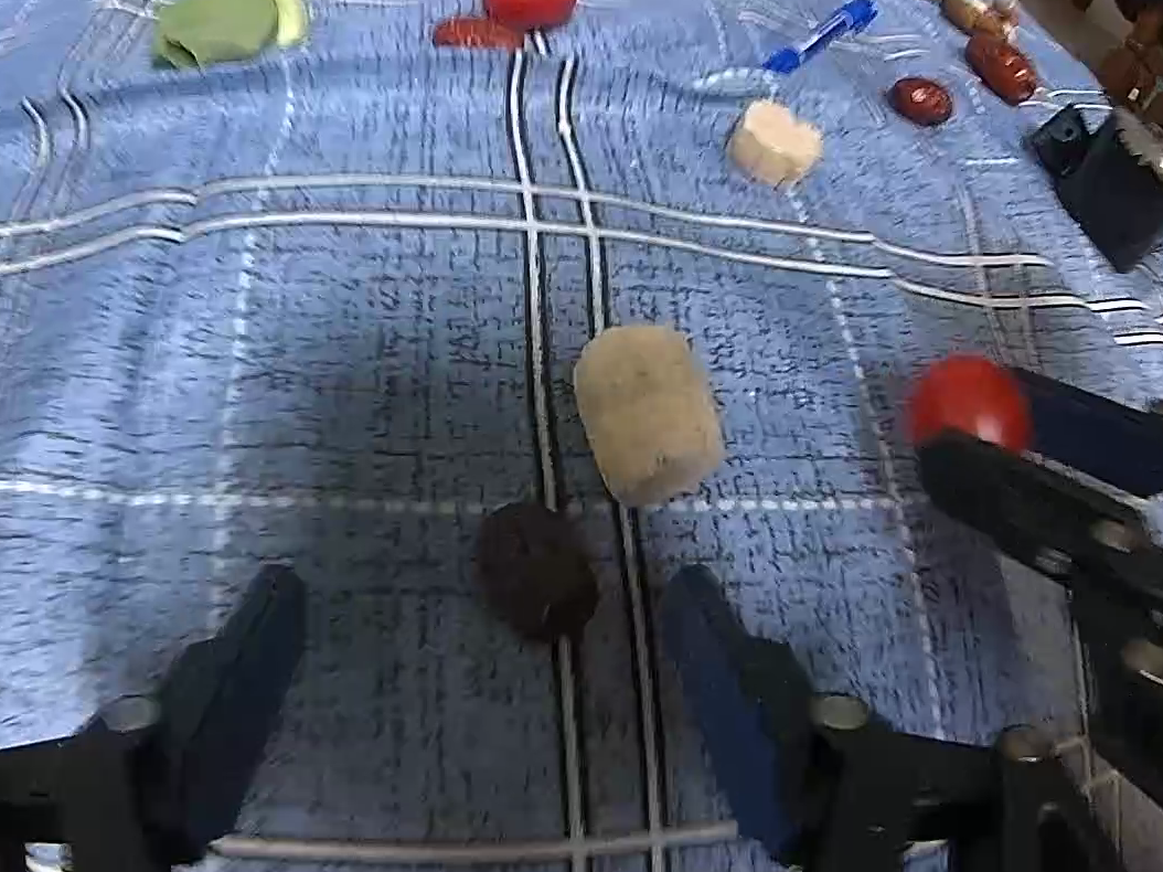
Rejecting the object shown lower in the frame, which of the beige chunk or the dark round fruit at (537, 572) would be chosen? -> the beige chunk
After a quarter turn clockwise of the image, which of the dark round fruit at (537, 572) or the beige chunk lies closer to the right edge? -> the beige chunk
